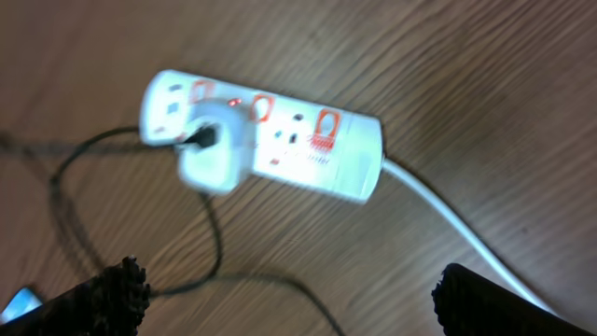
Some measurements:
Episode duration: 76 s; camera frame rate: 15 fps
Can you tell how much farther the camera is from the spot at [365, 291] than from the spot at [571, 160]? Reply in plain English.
The spot at [365, 291] is farther by 6.2 centimeters.
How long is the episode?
76 seconds
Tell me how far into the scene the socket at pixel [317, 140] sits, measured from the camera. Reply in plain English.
I'd say 23.5 centimeters.
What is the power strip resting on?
It is resting on a brown wood-grain surface.
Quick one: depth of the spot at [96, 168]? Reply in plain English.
Looks like 32.3 centimeters.
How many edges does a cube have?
A cube has twelve edges.
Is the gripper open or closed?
The gripper is open.
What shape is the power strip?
The power strip is a long rectangle with rounded corners.
